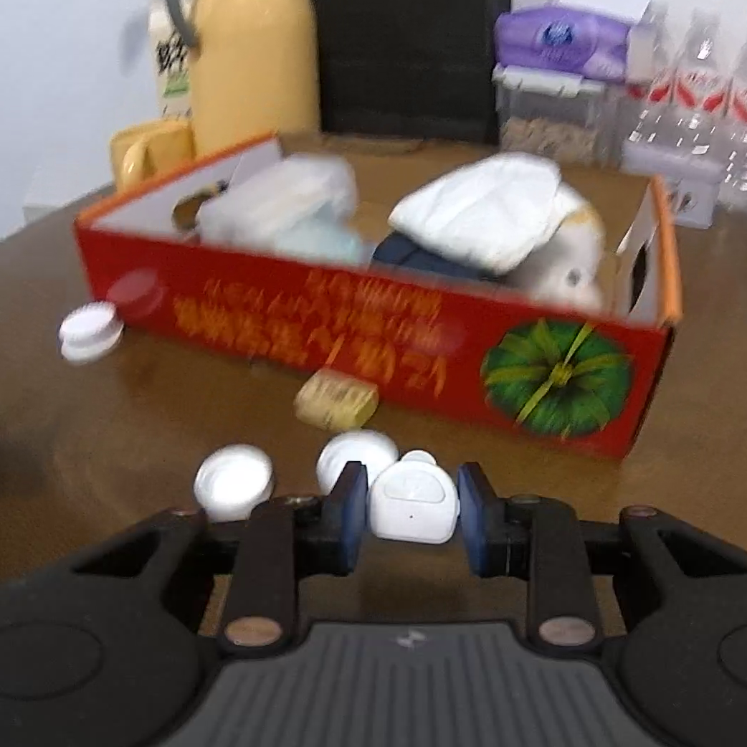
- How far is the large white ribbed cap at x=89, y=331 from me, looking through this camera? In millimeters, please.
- Estimated at 270 millimeters.
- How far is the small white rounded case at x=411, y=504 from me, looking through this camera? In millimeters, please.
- Estimated at 119 millimeters.
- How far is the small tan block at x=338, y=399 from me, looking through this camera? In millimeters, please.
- Estimated at 234 millimeters.
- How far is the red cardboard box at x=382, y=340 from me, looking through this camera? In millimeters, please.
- Estimated at 225 millimeters.
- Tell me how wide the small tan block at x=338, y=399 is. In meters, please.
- Probably around 0.04 meters.
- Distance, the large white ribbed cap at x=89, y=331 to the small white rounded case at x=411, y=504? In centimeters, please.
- It comes to 25 centimeters.
